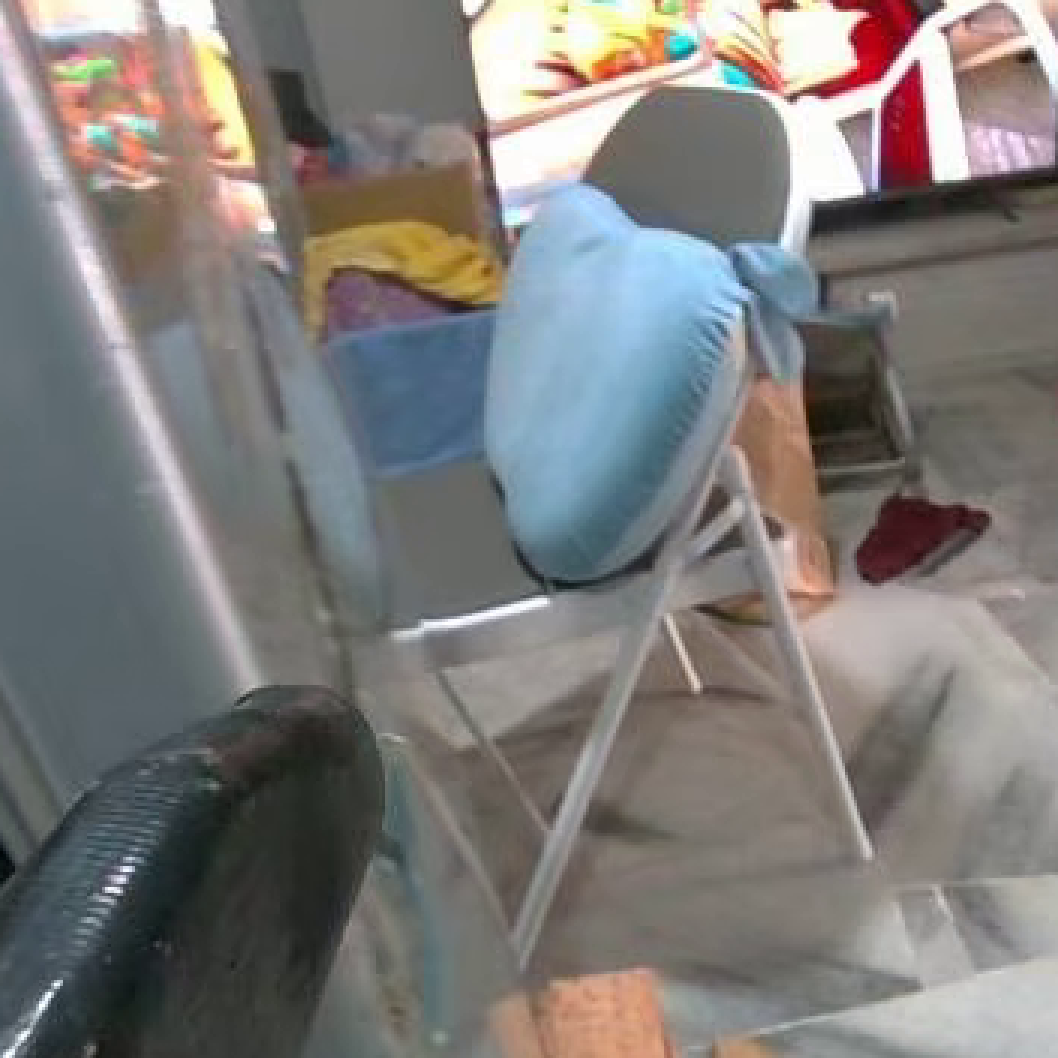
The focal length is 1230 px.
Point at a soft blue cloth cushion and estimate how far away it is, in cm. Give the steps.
Position in the image: (620, 317)
Endpoints: (536, 570), (662, 232)
Size in pixels = √((662 − 536)² + (570 − 232)²) = 361 px
Physical size ≈ 29.1 cm
Distance from the camera = focal length × physical size / size in pixels = 1230 × 29.1 / 361 = 99.1 cm
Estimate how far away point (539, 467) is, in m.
1.035
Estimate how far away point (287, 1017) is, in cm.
8.5
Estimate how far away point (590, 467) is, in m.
0.967
